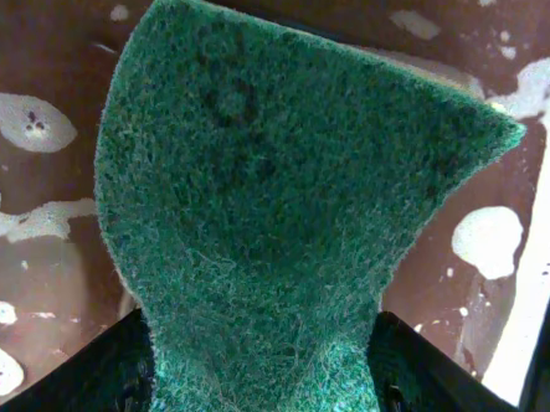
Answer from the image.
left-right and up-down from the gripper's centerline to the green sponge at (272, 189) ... 3 millimeters to the right, 40 millimeters up
